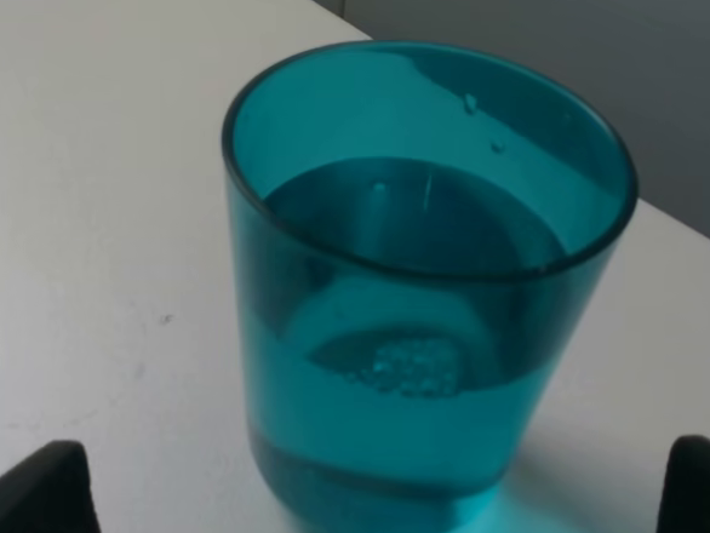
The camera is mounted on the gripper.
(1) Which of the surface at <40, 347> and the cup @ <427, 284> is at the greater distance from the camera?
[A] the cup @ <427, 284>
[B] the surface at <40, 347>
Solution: B
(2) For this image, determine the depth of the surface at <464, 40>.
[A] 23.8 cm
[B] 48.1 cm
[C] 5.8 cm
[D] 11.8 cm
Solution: B
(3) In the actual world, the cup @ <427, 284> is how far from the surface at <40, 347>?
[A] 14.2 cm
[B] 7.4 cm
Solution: A
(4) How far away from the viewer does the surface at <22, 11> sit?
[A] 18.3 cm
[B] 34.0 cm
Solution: B
